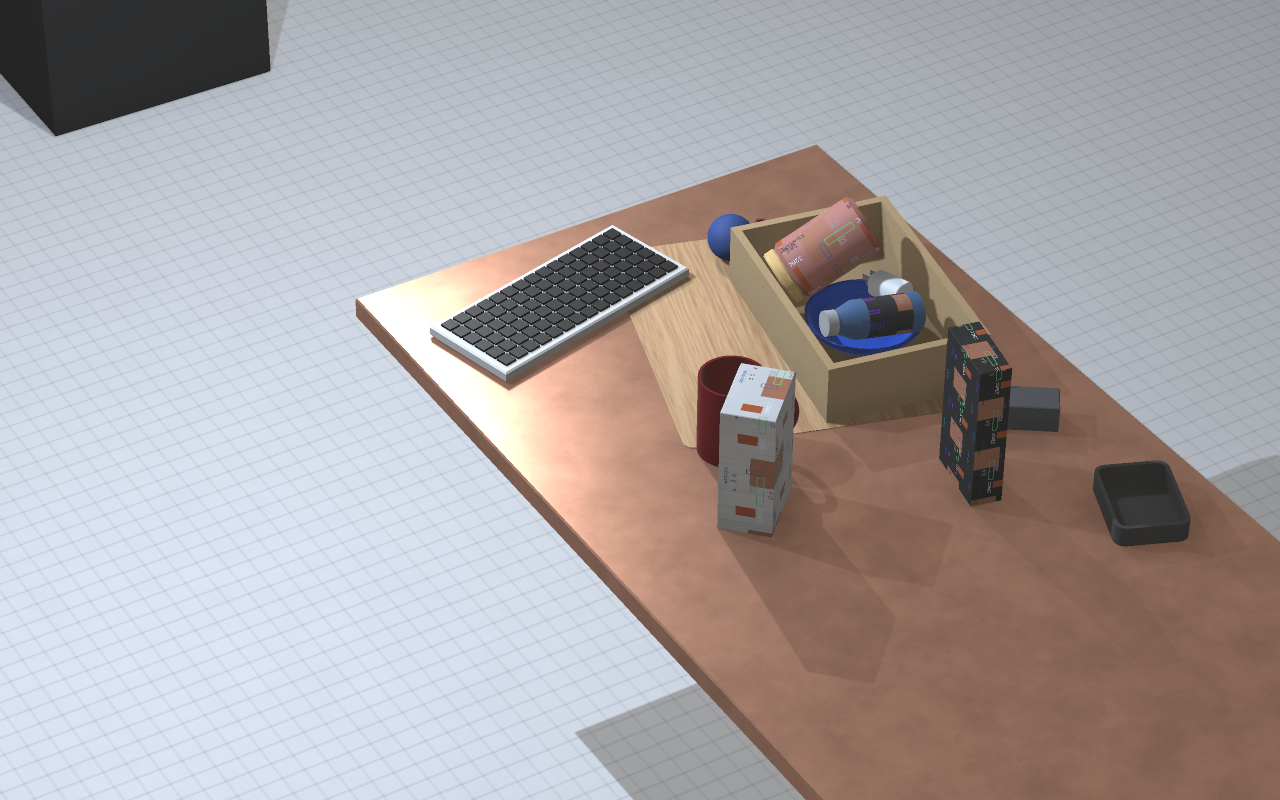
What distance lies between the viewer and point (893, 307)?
4.321 metres

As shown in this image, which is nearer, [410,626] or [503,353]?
[503,353]

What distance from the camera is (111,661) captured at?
5.027 metres

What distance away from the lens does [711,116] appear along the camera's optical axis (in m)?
6.105

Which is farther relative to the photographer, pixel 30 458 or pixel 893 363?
pixel 30 458

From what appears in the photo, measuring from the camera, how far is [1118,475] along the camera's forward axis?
4.187m

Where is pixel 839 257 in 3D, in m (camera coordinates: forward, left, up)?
(4.373, -0.232, 0.165)

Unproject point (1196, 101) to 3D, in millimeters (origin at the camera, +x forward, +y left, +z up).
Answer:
(6151, -909, 488)

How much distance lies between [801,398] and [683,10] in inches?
85.03

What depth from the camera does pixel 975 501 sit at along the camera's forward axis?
13.632 ft

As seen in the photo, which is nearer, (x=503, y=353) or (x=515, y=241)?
(x=503, y=353)

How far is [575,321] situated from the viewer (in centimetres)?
440.1

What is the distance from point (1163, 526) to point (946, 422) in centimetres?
26.9

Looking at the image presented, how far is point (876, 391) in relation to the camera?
4.276 metres

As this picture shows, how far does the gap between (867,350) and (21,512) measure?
4.889 feet

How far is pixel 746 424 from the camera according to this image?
4.029m

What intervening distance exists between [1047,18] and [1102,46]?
4.81 inches
